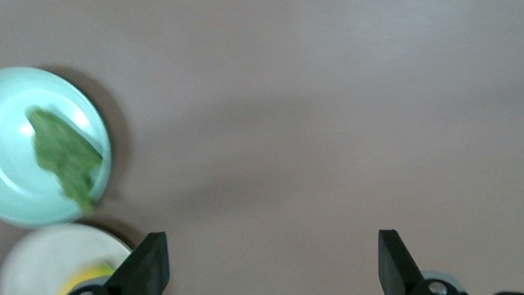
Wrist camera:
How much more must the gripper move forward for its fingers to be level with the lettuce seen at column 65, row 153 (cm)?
28.6 cm
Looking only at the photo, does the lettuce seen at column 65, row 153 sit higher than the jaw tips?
yes
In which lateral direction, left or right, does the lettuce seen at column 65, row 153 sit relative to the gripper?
left
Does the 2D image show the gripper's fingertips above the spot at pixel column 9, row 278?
yes
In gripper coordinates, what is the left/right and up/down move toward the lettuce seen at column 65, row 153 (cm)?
28.2 cm left, 3.4 cm down
